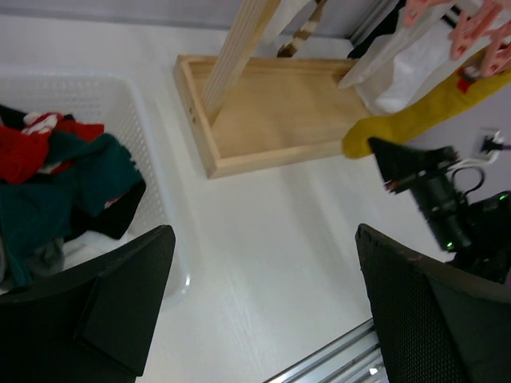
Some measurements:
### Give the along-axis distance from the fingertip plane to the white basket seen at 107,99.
About 0.329m along the axis.

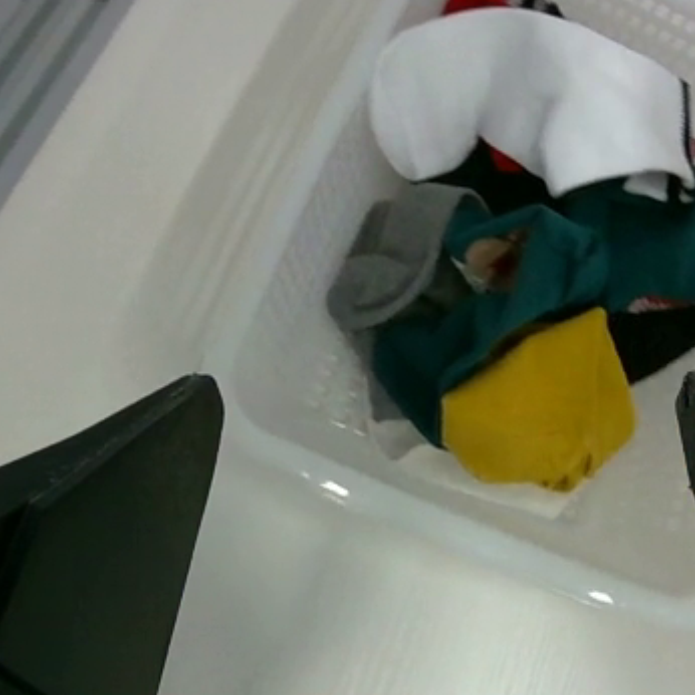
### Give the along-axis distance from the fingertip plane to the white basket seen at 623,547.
About 0.084m along the axis.

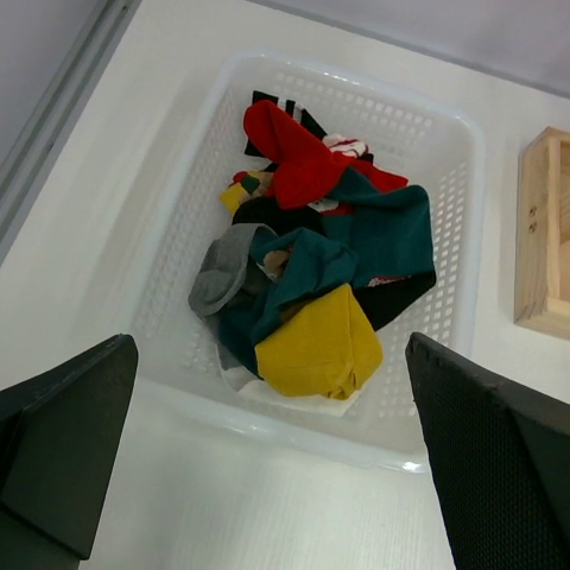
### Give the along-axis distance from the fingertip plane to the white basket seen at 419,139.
About 0.342m along the axis.

